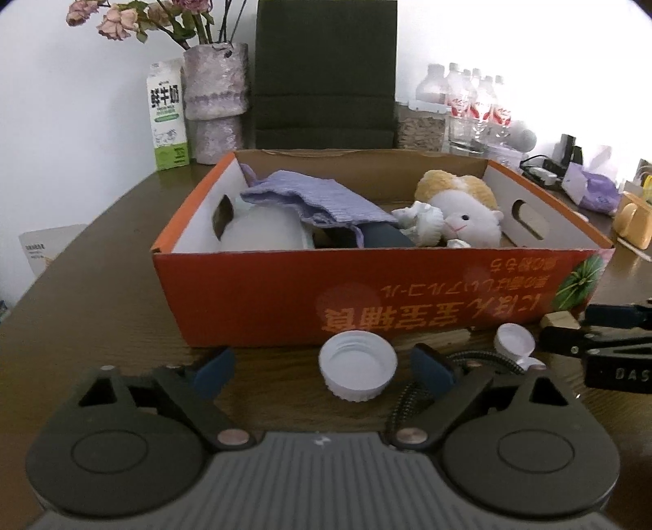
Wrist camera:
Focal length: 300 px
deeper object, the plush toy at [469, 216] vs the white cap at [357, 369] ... the plush toy
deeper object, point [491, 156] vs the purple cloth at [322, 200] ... point [491, 156]
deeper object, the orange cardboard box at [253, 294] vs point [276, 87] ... point [276, 87]
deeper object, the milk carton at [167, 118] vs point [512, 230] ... the milk carton at [167, 118]
